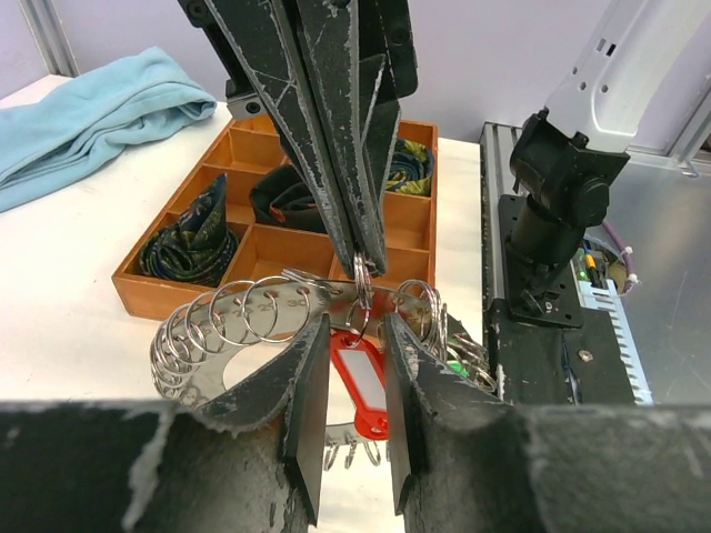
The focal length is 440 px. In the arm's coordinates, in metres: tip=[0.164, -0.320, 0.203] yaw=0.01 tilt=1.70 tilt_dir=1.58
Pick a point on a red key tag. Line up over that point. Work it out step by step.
Red key tag: at (359, 363)
Spot straight below the gripper: (355, 321)
Error right in the picture ≈ 0.002 m
Error up in the picture ≈ -0.006 m
Picture right, in the arm's axes = (cos(yaw), sin(yaw)) = (cos(0.01), sin(0.01)) = (1.000, 0.010)
Picture up, in the arm's axes = (-sin(yaw), cos(yaw)) = (-0.010, 1.000)
Move = error right × picture right + error up × picture up = 0.002 × (1.000, 0.010) + (-0.006) × (-0.010, 1.000) = (0.002, -0.006) m
New position = tip + move = (0.164, -0.320) + (0.002, -0.006) = (0.166, -0.326) m
Length of the move = √(0.002² + (-0.006)²) = 0.006 m
Lined up before the move (within 0.02 m)? 0.006 < 0.02, so yes
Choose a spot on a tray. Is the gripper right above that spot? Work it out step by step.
Tray: at (246, 150)
Spot straight below the gripper: (355, 321)
Error right in the picture ≈ -0.129 m
Error up in the picture ≈ 0.391 m
Picture right, in the arm's axes = (cos(yaw), sin(yaw)) = (cos(0.01), sin(0.01)) = (1.000, 0.010)
Picture up, in the arm's axes = (-sin(yaw), cos(yaw)) = (-0.010, 1.000)
Move = error right × picture right + error up × picture up = -0.129 × (1.000, 0.010) + 0.391 × (-0.010, 1.000) = (-0.133, 0.390) m
New position = tip + move = (0.164, -0.320) + (-0.133, 0.390) = (0.031, 0.070) m
Length of the move = √((-0.133)² + 0.390²) = 0.412 m
Lined up (within 0.02 m)? 0.412 ≥ 0.02, so no
